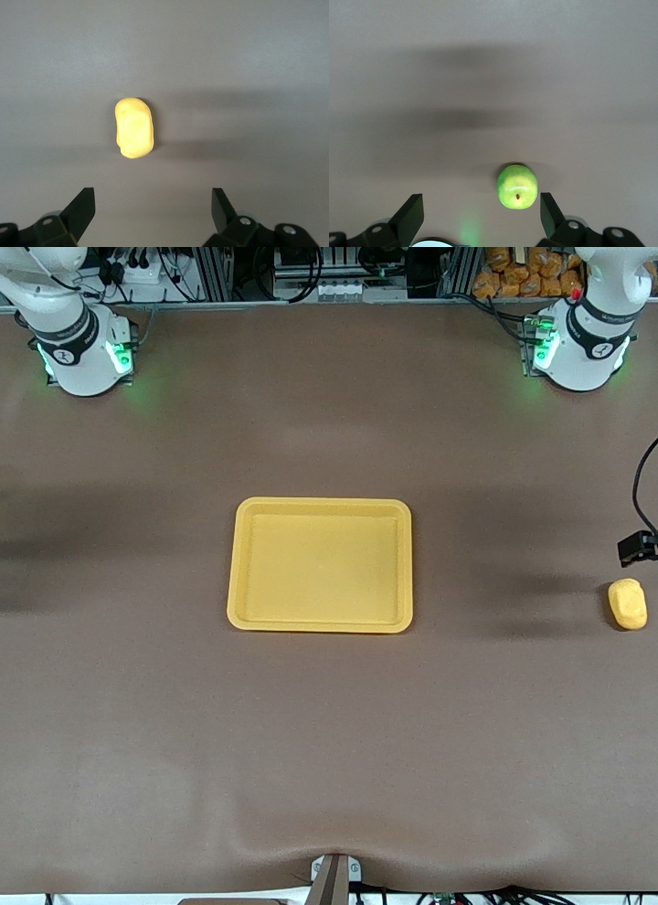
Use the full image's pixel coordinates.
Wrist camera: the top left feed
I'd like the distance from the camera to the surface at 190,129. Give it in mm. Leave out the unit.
315
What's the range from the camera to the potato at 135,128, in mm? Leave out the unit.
270
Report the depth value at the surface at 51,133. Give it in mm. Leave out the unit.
320
